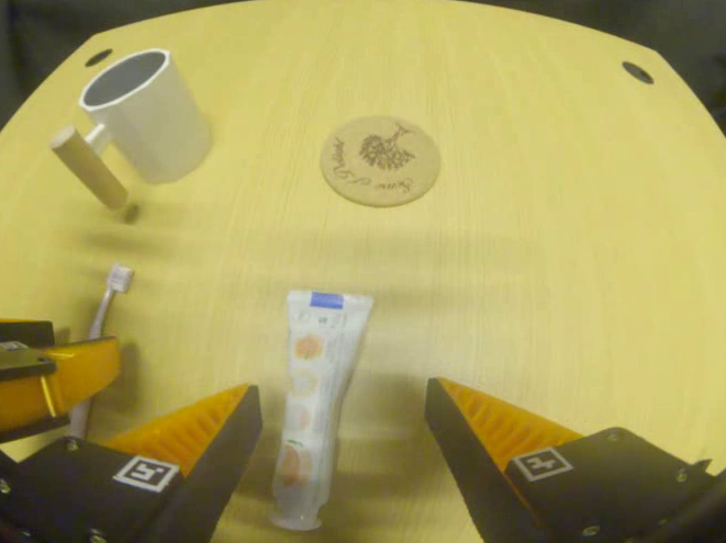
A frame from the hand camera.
**Question:** Would a line sliding down from the top of the photo reach the toothpaste before the white cylindrical cup?
Options: yes | no
**Answer:** no

**Question:** Moving the white cylindrical cup away from the photo's centre by pulling: which side is the puller on, left or right?
Options: right | left
**Answer:** left

**Question:** If the toothpaste were pushed toward the right edge of the photo, would it get horizontally farther from the white cylindrical cup?
Options: yes | no
**Answer:** yes

**Question:** Suppose the gripper picks items starting from the bottom of the frame and working up. Which of the white cylindrical cup or the toothpaste does it pick second?
Options: the toothpaste | the white cylindrical cup
**Answer:** the white cylindrical cup

